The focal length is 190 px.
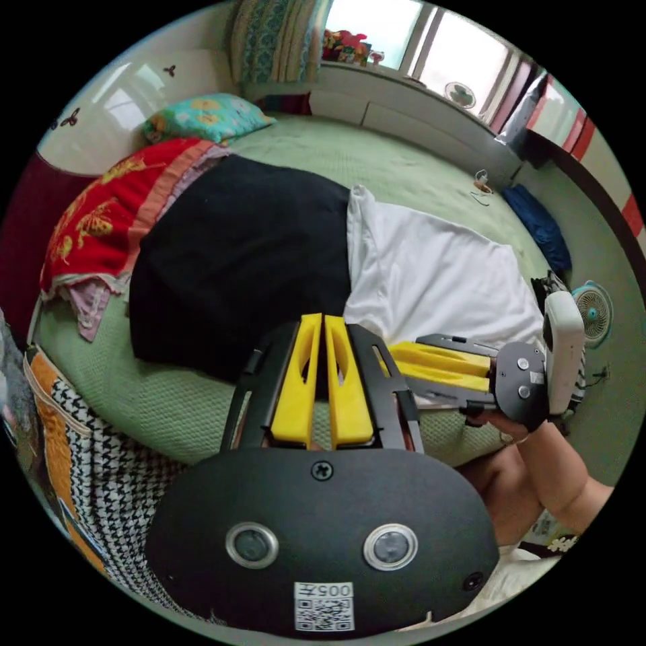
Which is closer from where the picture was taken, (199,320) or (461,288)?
(199,320)

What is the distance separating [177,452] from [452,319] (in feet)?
1.71

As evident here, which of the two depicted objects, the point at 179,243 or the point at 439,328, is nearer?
the point at 179,243

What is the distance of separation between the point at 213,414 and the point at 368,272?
0.31 m

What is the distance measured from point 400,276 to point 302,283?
0.19 meters

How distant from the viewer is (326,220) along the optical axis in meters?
0.30

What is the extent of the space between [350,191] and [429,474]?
1.463 ft

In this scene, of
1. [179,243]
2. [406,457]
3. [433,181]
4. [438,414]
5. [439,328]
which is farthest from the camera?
[433,181]

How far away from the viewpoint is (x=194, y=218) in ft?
0.67

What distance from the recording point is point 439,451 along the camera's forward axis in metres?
0.24

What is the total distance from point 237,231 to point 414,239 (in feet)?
1.18

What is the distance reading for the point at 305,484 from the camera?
0.143ft

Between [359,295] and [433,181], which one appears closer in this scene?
[359,295]

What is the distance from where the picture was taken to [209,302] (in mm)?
203

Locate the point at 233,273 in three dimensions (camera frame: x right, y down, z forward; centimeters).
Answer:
(-11.7, -6.9, 21.7)

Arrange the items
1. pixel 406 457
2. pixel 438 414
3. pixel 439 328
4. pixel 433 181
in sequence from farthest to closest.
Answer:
pixel 433 181
pixel 439 328
pixel 438 414
pixel 406 457

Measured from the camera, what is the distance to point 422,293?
0.32 metres

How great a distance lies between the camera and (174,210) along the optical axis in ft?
0.63

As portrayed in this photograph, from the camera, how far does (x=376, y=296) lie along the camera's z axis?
0.30 meters

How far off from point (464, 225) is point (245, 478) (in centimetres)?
74.7

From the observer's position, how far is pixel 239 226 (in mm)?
231

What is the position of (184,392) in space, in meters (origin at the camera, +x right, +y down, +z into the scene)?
(-0.196, 0.089, 0.210)

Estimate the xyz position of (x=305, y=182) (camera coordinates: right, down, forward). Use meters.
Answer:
(-0.043, -0.292, 0.312)
